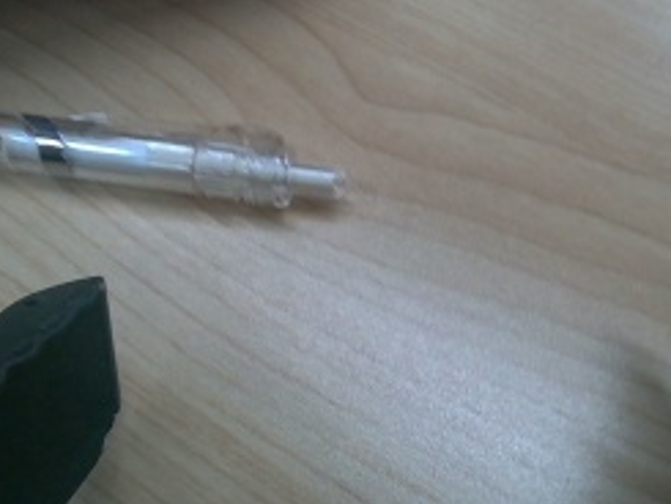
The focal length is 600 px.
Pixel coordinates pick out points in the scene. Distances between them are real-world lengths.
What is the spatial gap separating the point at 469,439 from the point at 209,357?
0.154 feet

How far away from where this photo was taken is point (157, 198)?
121mm

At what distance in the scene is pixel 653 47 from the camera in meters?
0.135

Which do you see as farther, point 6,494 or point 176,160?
point 176,160

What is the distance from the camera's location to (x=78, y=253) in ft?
0.381

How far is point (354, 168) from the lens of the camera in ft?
0.402

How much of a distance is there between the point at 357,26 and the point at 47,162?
0.246ft

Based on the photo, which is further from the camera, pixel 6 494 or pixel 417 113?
pixel 417 113

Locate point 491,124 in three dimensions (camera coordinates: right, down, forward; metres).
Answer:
(0.033, -0.027, 0.127)

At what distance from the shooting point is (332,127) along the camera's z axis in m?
0.128

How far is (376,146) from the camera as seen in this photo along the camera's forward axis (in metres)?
0.125

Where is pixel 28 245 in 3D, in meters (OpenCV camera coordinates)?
(-0.060, -0.001, 0.117)

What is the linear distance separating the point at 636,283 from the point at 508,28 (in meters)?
0.068

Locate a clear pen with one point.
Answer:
(64, 143)

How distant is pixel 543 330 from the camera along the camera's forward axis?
10.6 centimetres

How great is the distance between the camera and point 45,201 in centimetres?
12.2

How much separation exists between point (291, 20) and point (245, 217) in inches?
2.15

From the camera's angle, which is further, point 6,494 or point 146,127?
point 146,127
